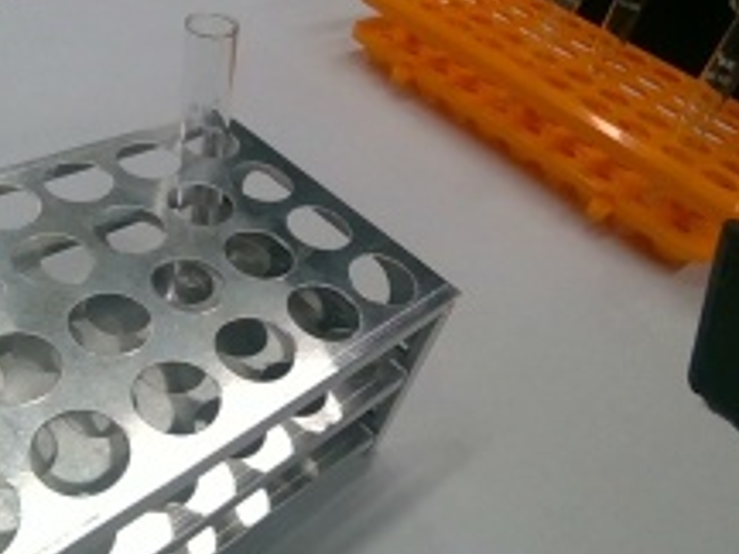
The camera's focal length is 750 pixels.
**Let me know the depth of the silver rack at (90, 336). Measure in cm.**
approx. 15.5 cm

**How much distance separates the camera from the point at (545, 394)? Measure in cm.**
approx. 29.9 cm

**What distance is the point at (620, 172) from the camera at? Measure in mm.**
approx. 400 mm

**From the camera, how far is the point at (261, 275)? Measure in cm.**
approx. 19.0 cm

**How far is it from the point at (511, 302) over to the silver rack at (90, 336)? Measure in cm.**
approx. 21.6 cm

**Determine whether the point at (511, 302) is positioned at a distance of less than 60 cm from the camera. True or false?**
true

